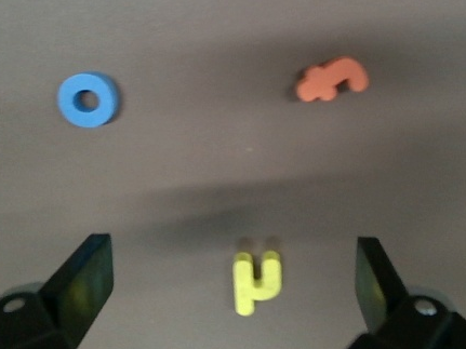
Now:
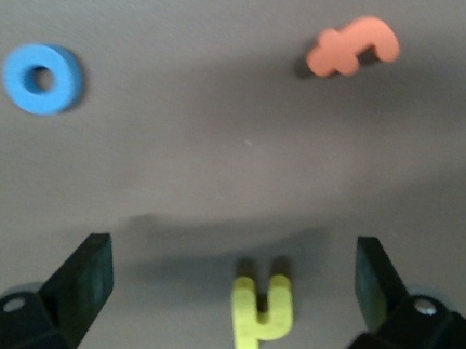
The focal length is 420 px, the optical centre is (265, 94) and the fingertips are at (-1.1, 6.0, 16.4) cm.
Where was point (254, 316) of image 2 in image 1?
[251, 281]
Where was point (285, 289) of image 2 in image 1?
[276, 260]
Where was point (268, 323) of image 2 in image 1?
[262, 287]
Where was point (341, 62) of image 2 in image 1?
[323, 91]
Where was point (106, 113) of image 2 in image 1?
[137, 125]
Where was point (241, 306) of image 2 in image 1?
[241, 274]
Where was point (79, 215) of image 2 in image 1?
[110, 203]
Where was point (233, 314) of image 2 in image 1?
[234, 280]
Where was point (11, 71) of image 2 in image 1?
[64, 94]
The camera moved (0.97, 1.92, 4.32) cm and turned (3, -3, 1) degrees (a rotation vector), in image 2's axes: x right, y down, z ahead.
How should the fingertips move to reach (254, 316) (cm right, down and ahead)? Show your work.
Match in image 1: (251, 281)
Lens distortion: small
Corrected for the turn = (251, 281) rotated by (-3, 3, -1) degrees = (276, 308)
Disparity in x = 276 - 254 = 22 px
Pixels from centre = 276 - 265 = 11 px
Depth = (focal length * move right - pixels from centre * move ahead) / disparity = (420 * 0.97 - 11 * 4.32) / 22 = (407.4 - 47.52) / 22 = 359.88 / 22 = 16.4 cm
Right of the camera = (x - centre x) * depth / focal length = (254 - 265) * 16.4 / 420 = -0.4 cm
Down from the camera = (y - centre y) * depth / focal length = (316 - 94) * 16.4 / 420 = 8.7 cm
Offset = (right, down, depth) - fingertips = (-0.4, 8.7, 16.4) - (-1.1, 6.0, 16.4) = (0.7, 2.7, 0.0) cm
Between the fingers? no
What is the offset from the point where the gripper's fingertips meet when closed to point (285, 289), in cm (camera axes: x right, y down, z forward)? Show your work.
Match in image 1: (276, 260)
Lens distortion: small, but there's too little parallax to triangulate reliably
Estimated depth: about 16.2 cm
Right of the camera = (x - centre x) * depth / focal length = (285 - 265) * 16.2 / 420 = 0.8 cm
Down from the camera = (y - centre y) * depth / focal length = (289 - 94) * 16.2 / 420 = 7.5 cm
Offset = (right, down, depth) - fingertips = (0.8, 7.5, 16.2) - (-1.1, 6.0, 16.4) = (1.9, 1.5, -0.2) cm
Between the fingers? maybe
